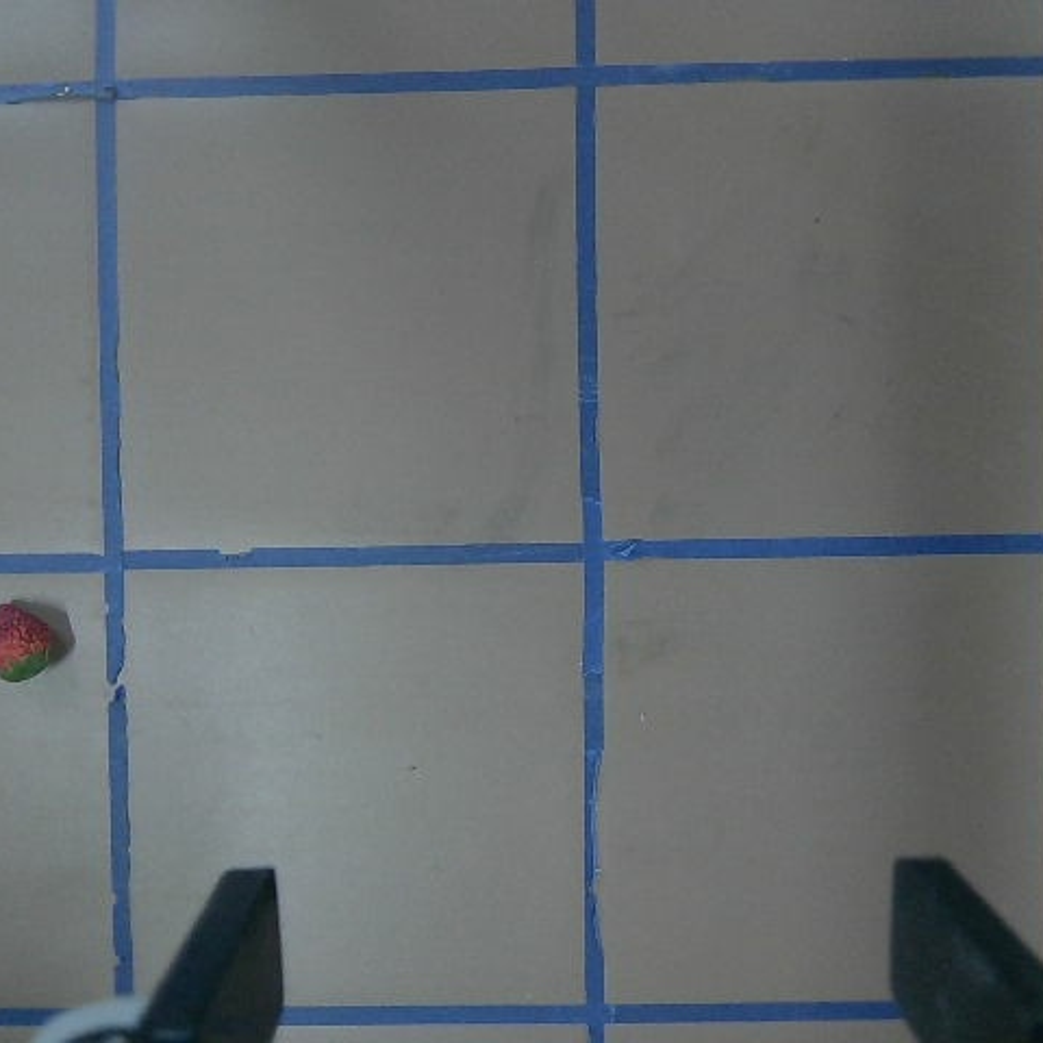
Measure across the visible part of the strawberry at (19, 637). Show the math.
Real size ≈ 3.3 cm
Edge pixels: (0, 677), (31, 615)
Size in pixels = sqrt((31 - 0)^2 + (677 - 615)^2) = 69 px
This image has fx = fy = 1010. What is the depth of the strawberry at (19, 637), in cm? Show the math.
Depth = focal length * real size / size in pixels = 1010 * 3.3 / 69 = 48.3 cm
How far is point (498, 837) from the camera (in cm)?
51.4
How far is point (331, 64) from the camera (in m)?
0.503
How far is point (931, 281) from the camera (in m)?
0.502
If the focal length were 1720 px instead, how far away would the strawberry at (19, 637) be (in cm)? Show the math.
Depth = focal length * real size / size in pixels = 1720 * 3.3 / 69 = 82.3 cm
